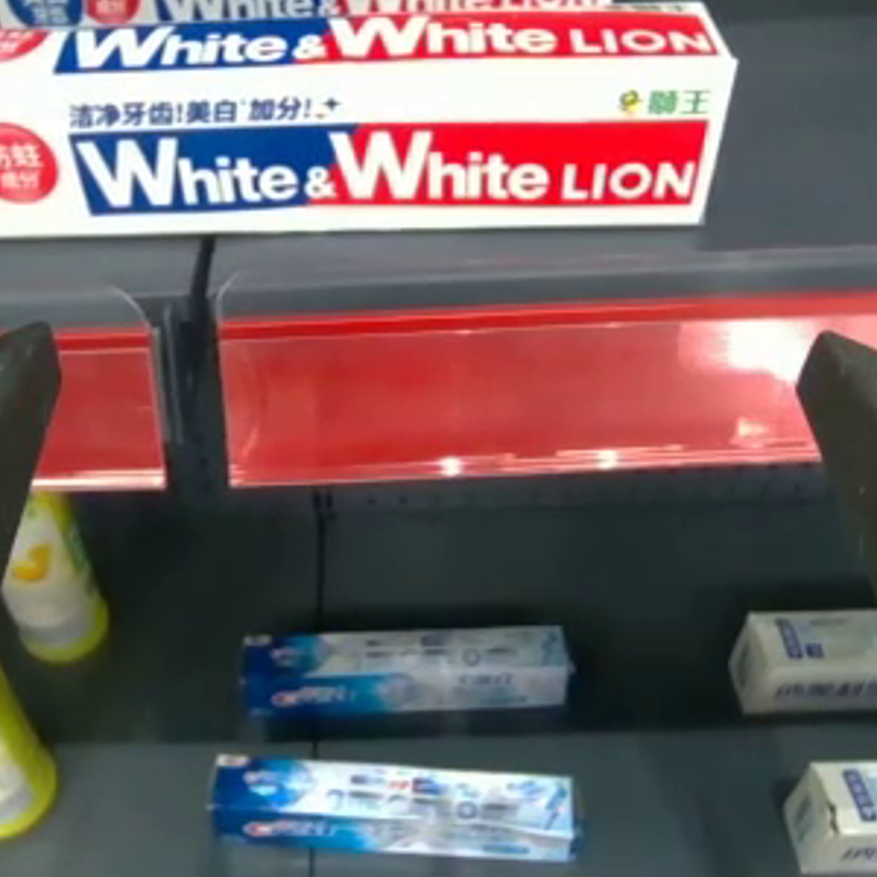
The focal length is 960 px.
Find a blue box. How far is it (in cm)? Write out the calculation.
Pixel: (317, 676)
Edges: (243, 677), (570, 666)
Size in the image = sqrt((570 - 243)^2 + (677 - 666)^2) = 327 px
Real size ≈ 20.1 cm
Distance = focal length * real size / size in the image = 960 * 20.1 / 327 = 59.0 cm
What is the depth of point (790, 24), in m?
0.331
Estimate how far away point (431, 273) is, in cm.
22.8
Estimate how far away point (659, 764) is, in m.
0.580
